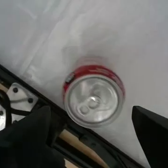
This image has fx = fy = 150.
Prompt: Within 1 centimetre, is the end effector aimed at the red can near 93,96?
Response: no

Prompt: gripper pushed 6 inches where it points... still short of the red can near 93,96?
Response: no

